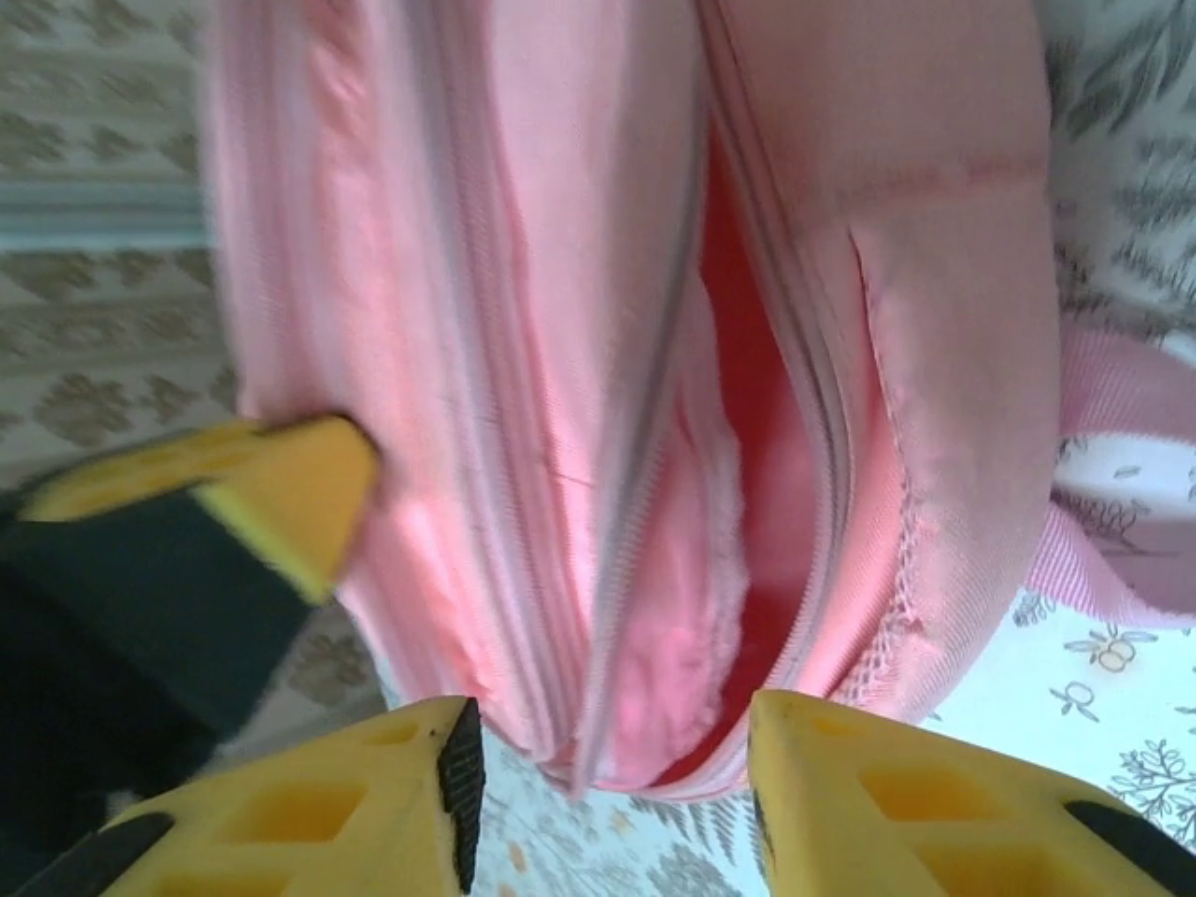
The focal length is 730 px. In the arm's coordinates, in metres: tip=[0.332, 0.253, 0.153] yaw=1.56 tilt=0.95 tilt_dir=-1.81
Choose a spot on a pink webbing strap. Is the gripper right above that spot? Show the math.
Pink webbing strap: at (1118, 565)
Going straight down, the gripper lands at: (932, 572)
Error right in the image ≈ 0.011 m
Error up in the image ≈ -0.012 m
Image right, in the arm's axes = (cos(yaw), sin(yaw)) = (cos(1.56), sin(1.56)) = (0.011, 1.000)
Image up, in the arm's axes = (-sin(yaw), cos(yaw)) = (-1.000, 0.011)
Move = error right × image right + error up × image up = 0.011 × (0.011, 1.000) + (-0.012) × (-1.000, 0.011) = (0.012, 0.011) m
Goal = tip + move = (0.332, 0.253) + (0.012, 0.011) = (0.344, 0.264) m
Distance to move = √(0.012² + 0.011²) = 0.016 m
Lined up (within 0.02 m)? 0.016 < 0.02, so yes
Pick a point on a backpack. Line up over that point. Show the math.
Backpack: at (669, 288)
Going straight down, the gripper lands at: (932, 572)
Error right in the image ≈ -0.024 m
Error up in the image ≈ 0.054 m
Image right, in the arm's axes = (cos(yaw), sin(yaw)) = (cos(1.56), sin(1.56)) = (0.011, 1.000)
Image up, in the arm's axes = (-sin(yaw), cos(yaw)) = (-1.000, 0.011)
Move = error right × image right + error up × image up = -0.024 × (0.011, 1.000) + 0.054 × (-1.000, 0.011) = (-0.054, -0.023) m
Goal = tip + move = (0.332, 0.253) + (-0.054, -0.023) = (0.278, 0.230) m
Distance to move = √((-0.054)² + (-0.023)²) = 0.059 m
Lined up already (within 0.02 m)? 0.059 ≥ 0.02, so no
